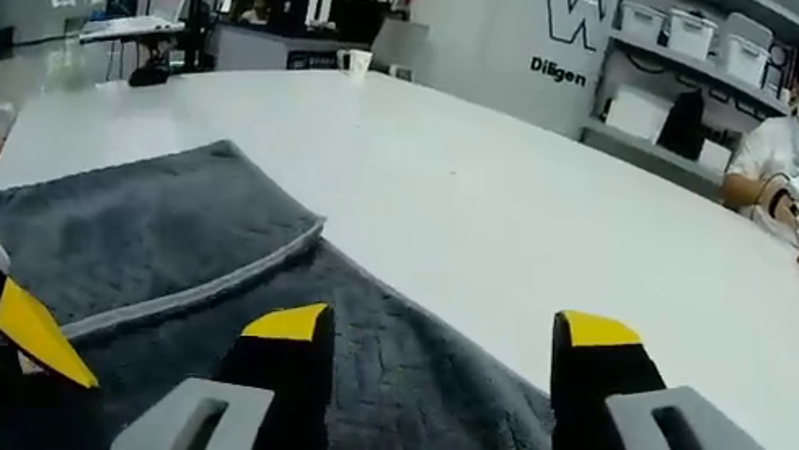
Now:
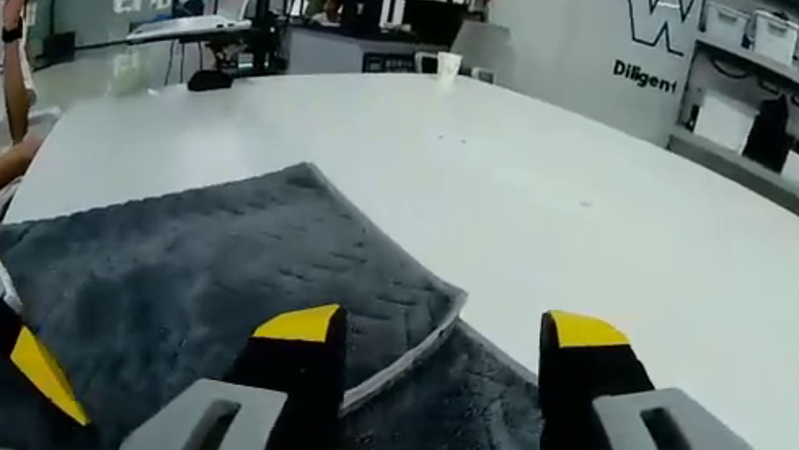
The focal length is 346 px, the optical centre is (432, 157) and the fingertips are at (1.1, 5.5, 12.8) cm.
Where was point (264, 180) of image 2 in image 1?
[195, 152]
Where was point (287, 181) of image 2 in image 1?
[211, 153]
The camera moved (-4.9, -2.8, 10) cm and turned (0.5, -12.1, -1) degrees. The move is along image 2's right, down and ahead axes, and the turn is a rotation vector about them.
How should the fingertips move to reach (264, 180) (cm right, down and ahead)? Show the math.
In image 1: (195, 152)
Lens distortion: too large to triangulate
Depth: about 29.8 cm
Right of the camera: about -15.7 cm
Down from the camera: about 2.1 cm
Offset = (right, down, depth) - fingertips = (-15.7, 2.1, 29.8) - (1.1, 5.5, 12.8) = (-16.8, -3.4, 17.0) cm
Between the fingers? no
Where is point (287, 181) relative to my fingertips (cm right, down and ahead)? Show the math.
In image 1: (211, 153)
Lens distortion: too large to triangulate
Depth: about 29.7 cm
Right of the camera: about -13.2 cm
Down from the camera: about 2.2 cm
Offset = (right, down, depth) - fingertips = (-13.2, 2.2, 29.7) - (1.1, 5.5, 12.8) = (-14.3, -3.3, 16.9) cm
Between the fingers? no
